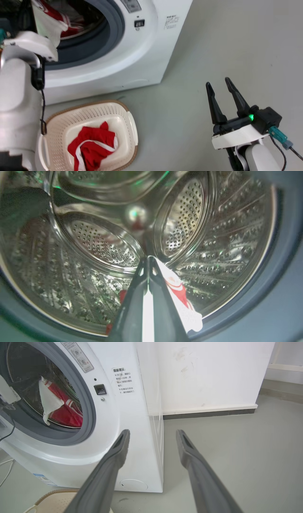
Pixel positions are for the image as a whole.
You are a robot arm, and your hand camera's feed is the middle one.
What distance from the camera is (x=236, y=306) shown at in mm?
197

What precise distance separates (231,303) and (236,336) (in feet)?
0.17

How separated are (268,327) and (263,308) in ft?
0.08

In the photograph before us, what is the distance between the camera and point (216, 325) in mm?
206

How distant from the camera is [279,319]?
0.442ft

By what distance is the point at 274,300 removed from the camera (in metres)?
0.15

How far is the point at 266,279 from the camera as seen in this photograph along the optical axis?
161 millimetres

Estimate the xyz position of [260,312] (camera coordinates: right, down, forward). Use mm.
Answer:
(158, 85, 160)

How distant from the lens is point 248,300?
0.599 ft

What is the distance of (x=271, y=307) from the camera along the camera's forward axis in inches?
5.81

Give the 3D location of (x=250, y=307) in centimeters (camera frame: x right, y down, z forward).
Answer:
(15.5, 8.4, 17.6)

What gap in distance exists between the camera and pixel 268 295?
0.15 m
